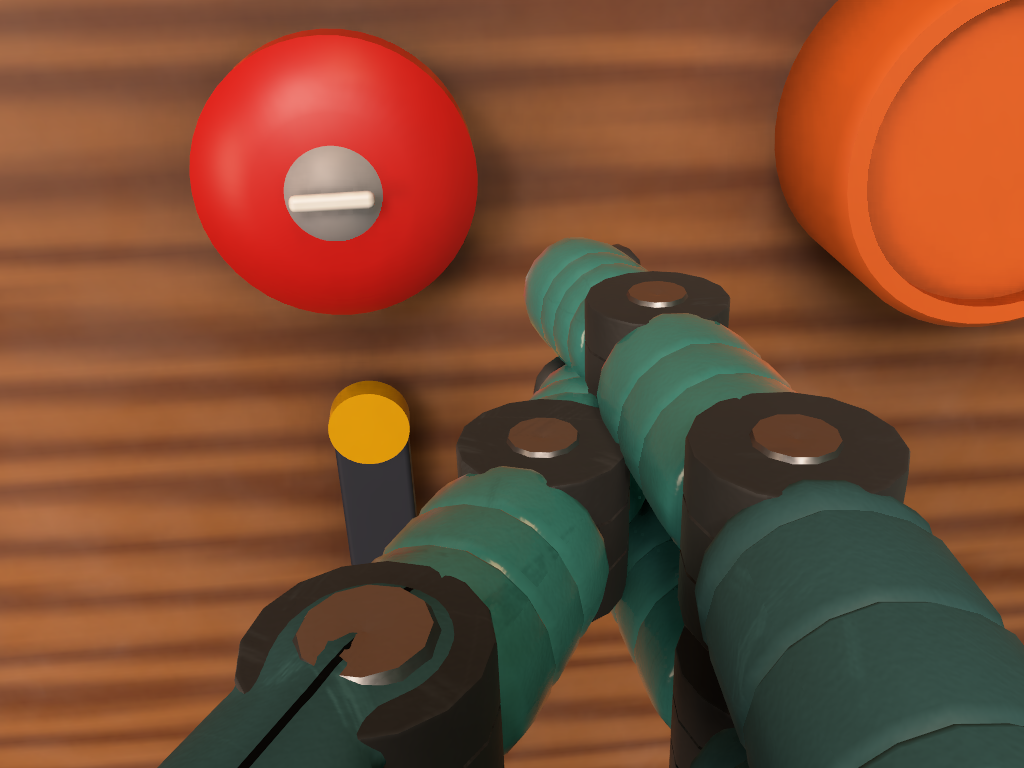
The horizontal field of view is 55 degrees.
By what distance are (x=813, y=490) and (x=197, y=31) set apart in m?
0.281

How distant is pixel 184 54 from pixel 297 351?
10.5 cm

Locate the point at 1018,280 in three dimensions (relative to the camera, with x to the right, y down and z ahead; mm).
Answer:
(161, -33, 309)

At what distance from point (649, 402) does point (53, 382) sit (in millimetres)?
309

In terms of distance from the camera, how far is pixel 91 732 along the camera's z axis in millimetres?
424

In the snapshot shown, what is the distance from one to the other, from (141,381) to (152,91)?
0.339 feet

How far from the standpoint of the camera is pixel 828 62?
11.69 inches

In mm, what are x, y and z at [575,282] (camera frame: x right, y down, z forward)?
(8, -12, 119)

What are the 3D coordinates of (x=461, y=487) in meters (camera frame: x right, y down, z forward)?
(-0.005, 0.010, 0.095)

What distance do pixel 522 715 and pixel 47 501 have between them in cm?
33.8

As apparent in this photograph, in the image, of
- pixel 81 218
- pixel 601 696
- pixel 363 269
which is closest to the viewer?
pixel 363 269

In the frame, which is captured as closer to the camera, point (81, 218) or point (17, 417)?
point (81, 218)

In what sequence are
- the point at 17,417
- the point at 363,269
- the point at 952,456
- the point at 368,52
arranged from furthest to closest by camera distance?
the point at 952,456, the point at 17,417, the point at 363,269, the point at 368,52

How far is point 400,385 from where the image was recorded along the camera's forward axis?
361 millimetres

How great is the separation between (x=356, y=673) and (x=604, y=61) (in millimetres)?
277

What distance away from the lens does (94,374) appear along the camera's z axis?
347mm

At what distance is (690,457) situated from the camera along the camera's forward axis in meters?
0.079

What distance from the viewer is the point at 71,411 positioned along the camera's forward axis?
353mm

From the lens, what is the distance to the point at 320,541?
0.389 m

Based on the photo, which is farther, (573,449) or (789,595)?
(573,449)

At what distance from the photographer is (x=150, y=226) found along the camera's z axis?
1.065 feet

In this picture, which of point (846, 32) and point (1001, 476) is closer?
point (846, 32)

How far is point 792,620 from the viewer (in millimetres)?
63
